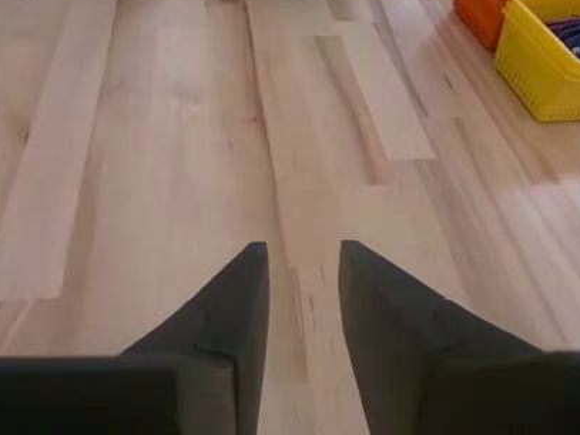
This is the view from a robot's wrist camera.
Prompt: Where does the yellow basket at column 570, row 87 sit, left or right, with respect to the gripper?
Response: Right

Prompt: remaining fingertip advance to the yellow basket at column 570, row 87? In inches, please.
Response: 11.0 in

